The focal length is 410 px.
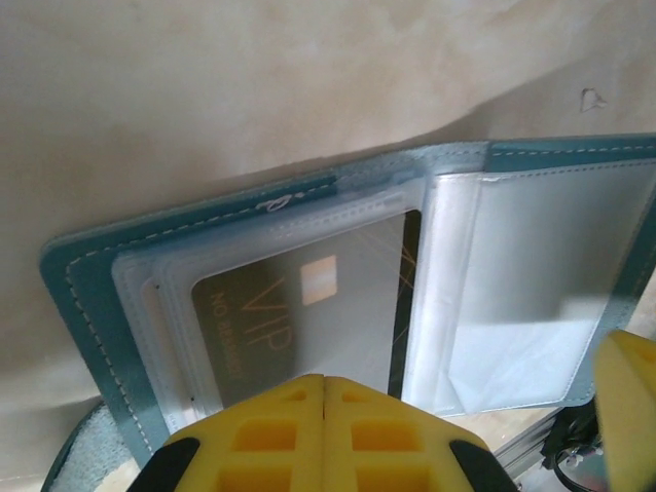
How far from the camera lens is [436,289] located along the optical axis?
11.6 centimetres

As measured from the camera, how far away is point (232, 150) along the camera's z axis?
0.078m

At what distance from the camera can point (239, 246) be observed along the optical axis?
7.8 centimetres

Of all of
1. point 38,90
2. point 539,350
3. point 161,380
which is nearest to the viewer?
point 38,90

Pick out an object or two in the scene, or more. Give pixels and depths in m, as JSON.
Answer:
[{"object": "table", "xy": [206, 102], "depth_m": 0.071}, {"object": "dark card", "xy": [298, 328], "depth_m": 0.095}, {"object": "holder", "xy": [89, 297], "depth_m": 0.072}]

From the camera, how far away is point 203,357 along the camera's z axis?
0.281 feet

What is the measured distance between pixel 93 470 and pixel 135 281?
0.052m

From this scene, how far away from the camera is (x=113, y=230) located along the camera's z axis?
0.070 meters

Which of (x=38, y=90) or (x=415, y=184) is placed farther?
(x=415, y=184)

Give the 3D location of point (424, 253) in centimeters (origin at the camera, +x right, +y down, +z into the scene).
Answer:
(2.5, 0.2, 10.5)

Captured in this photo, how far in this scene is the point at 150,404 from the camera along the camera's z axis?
8.7 cm

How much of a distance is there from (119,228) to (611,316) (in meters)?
0.144

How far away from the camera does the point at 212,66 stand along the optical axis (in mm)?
69

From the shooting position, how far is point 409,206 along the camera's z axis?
0.095 meters

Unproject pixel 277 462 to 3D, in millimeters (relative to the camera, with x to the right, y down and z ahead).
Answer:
(-8, 32, 59)

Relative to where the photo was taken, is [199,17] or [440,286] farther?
[440,286]

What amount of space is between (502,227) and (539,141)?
0.023 metres

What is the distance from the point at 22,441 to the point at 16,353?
0.078 feet
